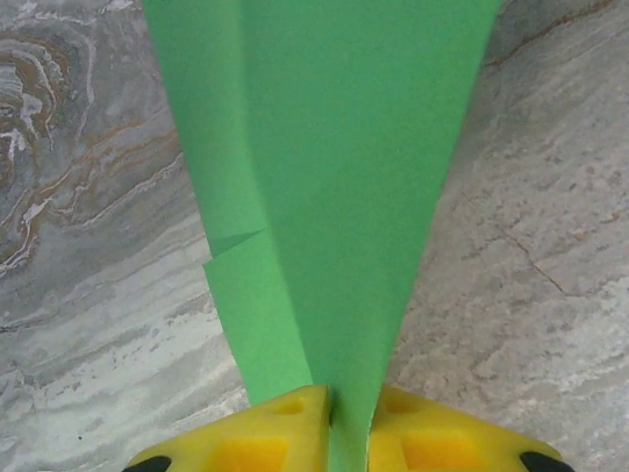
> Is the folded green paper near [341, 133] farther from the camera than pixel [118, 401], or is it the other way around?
pixel [118, 401]
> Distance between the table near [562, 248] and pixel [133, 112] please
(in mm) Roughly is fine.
roughly 119mm
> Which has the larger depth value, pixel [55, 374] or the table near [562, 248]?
pixel [55, 374]
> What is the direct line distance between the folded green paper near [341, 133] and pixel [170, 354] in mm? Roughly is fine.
roughly 75mm
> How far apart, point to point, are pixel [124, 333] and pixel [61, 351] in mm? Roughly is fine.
roughly 22mm
